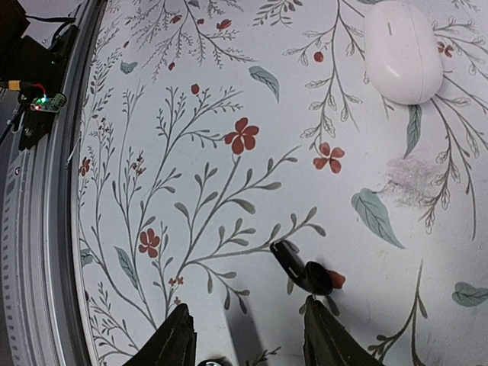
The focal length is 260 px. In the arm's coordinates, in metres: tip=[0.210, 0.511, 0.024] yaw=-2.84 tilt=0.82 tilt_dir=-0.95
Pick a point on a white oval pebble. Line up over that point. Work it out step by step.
White oval pebble: at (403, 50)
Spot straight below the gripper: (258, 308)
Offset right in the picture ≈ 0.080 m
Offset up in the picture ≈ 0.103 m
Picture right, in the arm's axes = (cos(yaw), sin(yaw)) = (cos(-2.84), sin(-2.84)) = (-0.955, -0.297)
Picture up, in the arm's axes = (-sin(yaw), cos(yaw)) = (0.297, -0.955)
Move = offset right × picture right + offset up × picture up = 0.080 × (-0.955, -0.297) + 0.103 × (0.297, -0.955) = (-0.046, -0.122) m
Goal = tip + move = (0.210, 0.511) + (-0.046, -0.122) = (0.164, 0.389) m
Distance to move = √((-0.046)² + (-0.122)²) = 0.130 m
Lined up already (within 0.02 m)? 0.130 ≥ 0.02, so no
